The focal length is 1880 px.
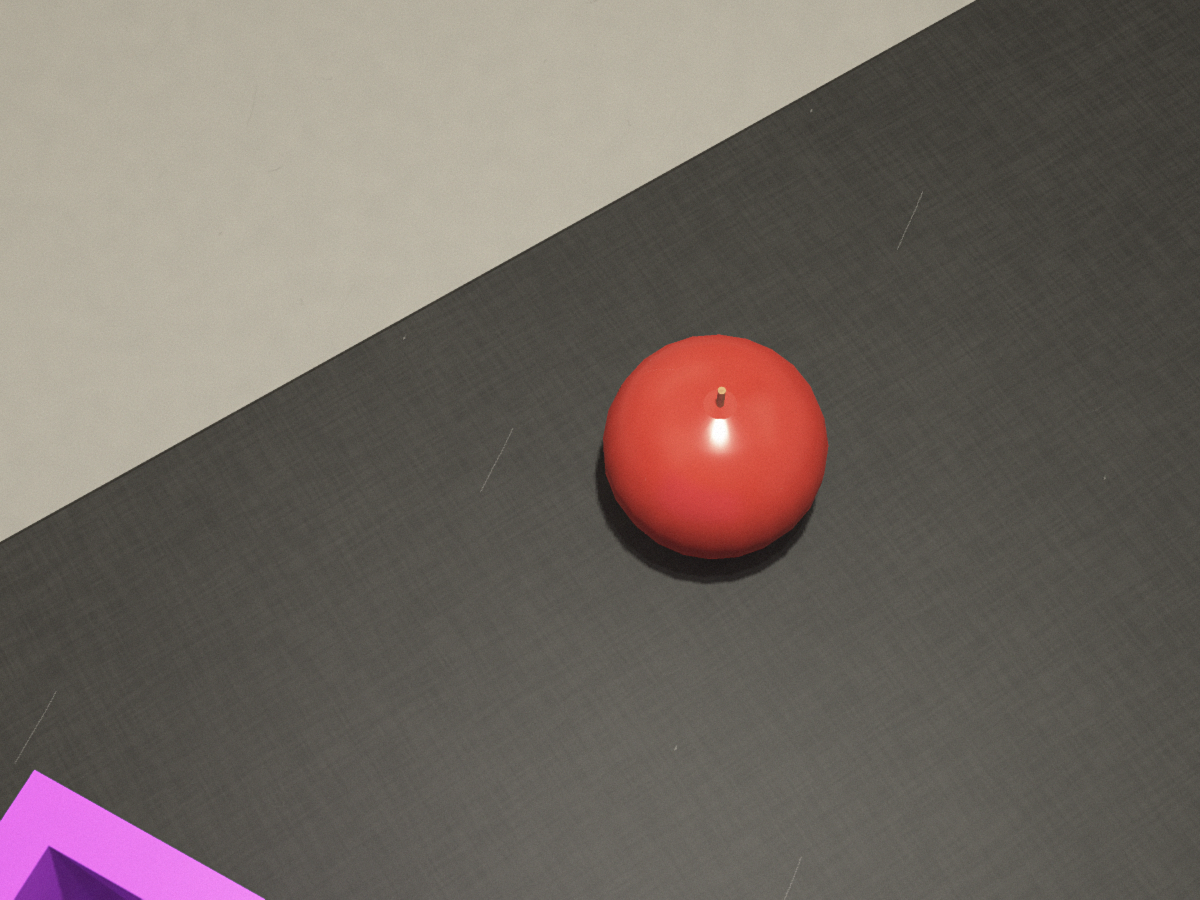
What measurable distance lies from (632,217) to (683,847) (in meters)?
0.230

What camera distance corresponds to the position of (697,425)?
58.3cm

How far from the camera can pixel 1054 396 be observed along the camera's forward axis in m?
0.658

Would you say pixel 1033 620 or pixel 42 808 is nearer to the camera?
pixel 42 808

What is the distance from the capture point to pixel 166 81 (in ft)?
4.923

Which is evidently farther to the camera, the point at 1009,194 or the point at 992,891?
the point at 1009,194

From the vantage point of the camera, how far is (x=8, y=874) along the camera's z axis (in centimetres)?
42.8

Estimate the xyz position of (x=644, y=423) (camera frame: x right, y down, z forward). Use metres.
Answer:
(0.014, -0.008, 0.589)

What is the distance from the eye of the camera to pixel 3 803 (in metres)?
0.605

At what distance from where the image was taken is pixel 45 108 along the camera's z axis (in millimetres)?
1492

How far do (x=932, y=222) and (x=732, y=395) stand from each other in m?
0.144

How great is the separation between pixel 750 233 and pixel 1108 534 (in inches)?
6.53

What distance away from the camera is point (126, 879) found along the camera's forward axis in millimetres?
427

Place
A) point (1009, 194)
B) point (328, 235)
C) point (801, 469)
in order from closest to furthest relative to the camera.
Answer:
point (801, 469), point (1009, 194), point (328, 235)

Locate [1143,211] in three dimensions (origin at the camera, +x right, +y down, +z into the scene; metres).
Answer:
(0.198, -0.087, 0.687)

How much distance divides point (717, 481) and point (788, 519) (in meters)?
0.032

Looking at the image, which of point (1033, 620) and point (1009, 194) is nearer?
point (1033, 620)

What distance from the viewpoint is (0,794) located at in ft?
1.990

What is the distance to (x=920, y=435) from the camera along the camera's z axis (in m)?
0.653

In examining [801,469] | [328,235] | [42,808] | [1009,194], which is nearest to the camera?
[42,808]

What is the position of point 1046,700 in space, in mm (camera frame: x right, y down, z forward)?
(146, 82, 616)

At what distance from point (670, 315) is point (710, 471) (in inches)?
4.20

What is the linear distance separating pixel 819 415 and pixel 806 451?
17 millimetres
